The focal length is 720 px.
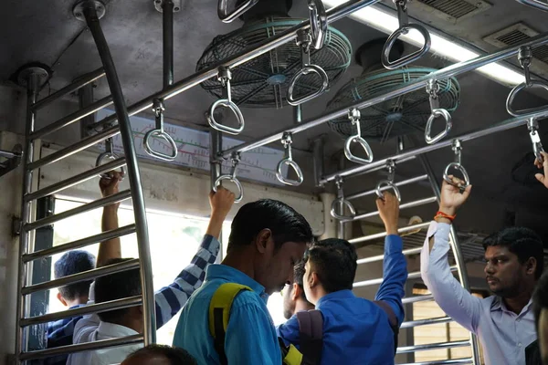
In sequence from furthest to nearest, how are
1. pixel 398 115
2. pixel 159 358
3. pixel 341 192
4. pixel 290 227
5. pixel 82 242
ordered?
pixel 341 192, pixel 398 115, pixel 82 242, pixel 290 227, pixel 159 358

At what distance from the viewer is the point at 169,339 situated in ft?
16.1

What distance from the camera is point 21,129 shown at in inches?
166

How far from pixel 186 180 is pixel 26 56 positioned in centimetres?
137

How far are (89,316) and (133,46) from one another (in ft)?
5.01

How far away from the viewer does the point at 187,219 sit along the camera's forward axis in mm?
5004

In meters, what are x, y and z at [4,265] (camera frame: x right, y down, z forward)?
(-1.48, 0.46, 3.95)

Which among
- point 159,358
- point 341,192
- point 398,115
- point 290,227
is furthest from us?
point 341,192

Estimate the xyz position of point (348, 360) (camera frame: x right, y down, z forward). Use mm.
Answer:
(339, 814, 3283)

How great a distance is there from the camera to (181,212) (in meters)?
4.86

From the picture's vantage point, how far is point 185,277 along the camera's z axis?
336 centimetres

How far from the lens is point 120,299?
2.98 m

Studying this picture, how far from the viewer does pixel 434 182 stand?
485cm

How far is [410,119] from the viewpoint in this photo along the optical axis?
4.14 m

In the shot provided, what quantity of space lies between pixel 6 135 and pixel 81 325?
124 centimetres

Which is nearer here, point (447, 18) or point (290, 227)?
point (290, 227)

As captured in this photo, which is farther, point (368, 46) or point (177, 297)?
point (368, 46)

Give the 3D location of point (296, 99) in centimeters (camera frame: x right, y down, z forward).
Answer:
(10, -37, 315)

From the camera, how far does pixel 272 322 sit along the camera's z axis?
7.47 feet

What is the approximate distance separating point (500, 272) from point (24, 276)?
250cm

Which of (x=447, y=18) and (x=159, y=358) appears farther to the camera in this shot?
(x=447, y=18)

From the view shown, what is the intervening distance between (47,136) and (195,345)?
2.56 meters

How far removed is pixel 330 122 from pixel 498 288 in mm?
1328
